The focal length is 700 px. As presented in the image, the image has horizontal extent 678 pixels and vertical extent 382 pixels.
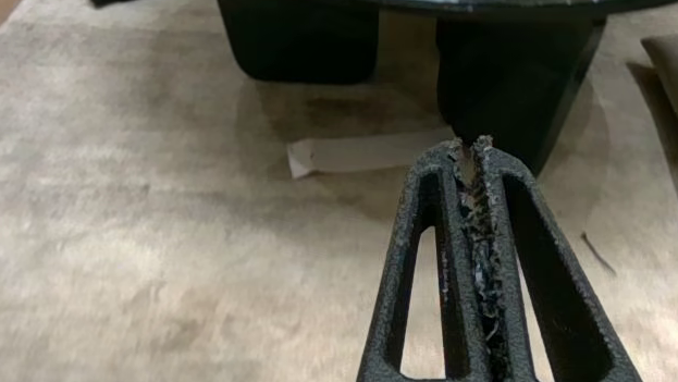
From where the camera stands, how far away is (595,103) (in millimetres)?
1203

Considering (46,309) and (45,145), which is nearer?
(46,309)

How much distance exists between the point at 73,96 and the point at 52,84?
5.5 cm

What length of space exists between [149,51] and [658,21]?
39.80 inches

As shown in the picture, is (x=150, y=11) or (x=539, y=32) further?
(x=150, y=11)

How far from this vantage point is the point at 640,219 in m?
1.00

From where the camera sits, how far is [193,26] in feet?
4.47

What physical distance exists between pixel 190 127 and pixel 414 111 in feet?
1.18

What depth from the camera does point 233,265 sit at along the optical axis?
93.8cm

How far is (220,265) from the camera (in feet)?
3.08

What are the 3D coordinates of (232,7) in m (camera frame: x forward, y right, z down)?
(1.131, -0.168, -0.289)

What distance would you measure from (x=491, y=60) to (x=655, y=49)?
18.06 inches

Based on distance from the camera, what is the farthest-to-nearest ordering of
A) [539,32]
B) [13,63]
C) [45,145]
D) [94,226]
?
[13,63], [45,145], [94,226], [539,32]

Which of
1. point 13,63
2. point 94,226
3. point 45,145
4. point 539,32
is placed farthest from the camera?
point 13,63

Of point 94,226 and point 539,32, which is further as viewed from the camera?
point 94,226

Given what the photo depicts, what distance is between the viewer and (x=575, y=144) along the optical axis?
112.2 centimetres

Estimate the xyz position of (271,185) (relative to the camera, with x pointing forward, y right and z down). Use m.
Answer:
(1.047, -0.099, -0.009)

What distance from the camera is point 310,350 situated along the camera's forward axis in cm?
84.3

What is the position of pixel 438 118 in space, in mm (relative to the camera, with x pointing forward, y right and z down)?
(1163, 161, -121)

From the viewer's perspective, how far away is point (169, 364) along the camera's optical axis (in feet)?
2.72

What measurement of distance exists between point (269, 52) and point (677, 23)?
0.86m

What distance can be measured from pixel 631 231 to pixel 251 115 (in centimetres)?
61.3

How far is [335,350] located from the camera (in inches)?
33.18
